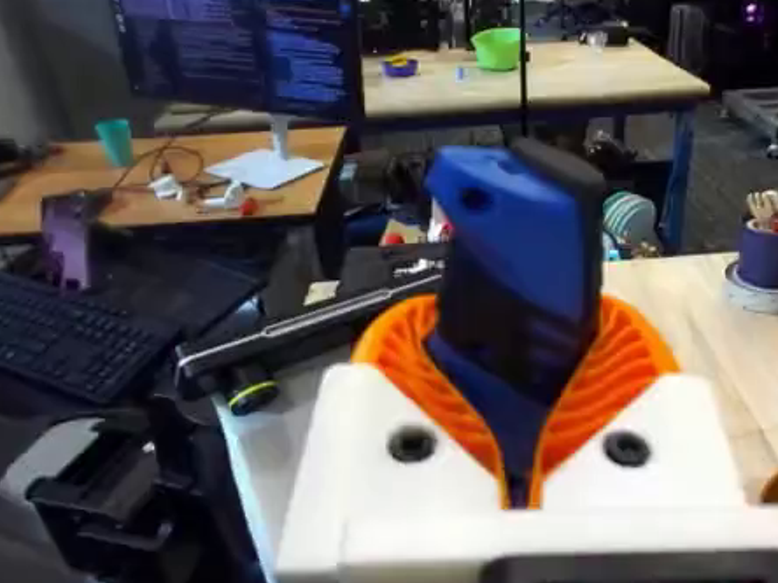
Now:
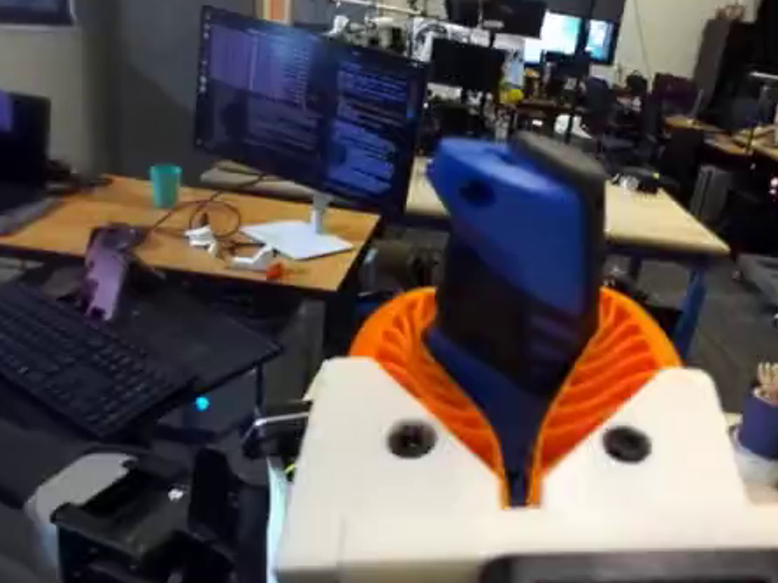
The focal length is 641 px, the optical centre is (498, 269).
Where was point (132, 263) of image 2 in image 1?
[93, 228]
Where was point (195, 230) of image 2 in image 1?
[158, 181]
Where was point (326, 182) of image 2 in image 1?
[278, 102]
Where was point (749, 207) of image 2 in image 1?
[728, 40]
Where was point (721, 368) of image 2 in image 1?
[720, 210]
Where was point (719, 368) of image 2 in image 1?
[719, 211]
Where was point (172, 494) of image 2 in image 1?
[147, 448]
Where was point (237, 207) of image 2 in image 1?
[196, 149]
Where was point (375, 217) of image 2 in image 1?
[341, 130]
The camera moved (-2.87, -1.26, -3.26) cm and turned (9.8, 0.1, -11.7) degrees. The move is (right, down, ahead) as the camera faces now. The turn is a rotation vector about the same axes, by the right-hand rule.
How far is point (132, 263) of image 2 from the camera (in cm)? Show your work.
Same point in image 1: (93, 228)
Lens distortion: small
Corrected for the turn = (93, 228) rotated by (-9.8, -0.1, 11.7) degrees = (100, 256)
Parallax in x = 100 - 132 = -32 px
Pixels from centre = 100 - 498 = -398 px
Depth = (focal length · move right - pixels from centre · move ahead) / parallax = (641 · (-2.87) - (-398) · (-3.26)) / (-32) = (-1839.67 - 1297.48) / (-32) = -3137.15 / (-32) = 98.0 cm
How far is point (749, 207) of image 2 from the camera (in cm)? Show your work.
Same point in image 1: (728, 40)
Lens distortion: small
Corrected for the turn = (728, 40) rotated by (-9.8, -0.1, 11.7) degrees = (747, 205)
Parallax in x = 747 - 749 = -2 px, too small to triangulate
Depth ≈ 451.4 cm
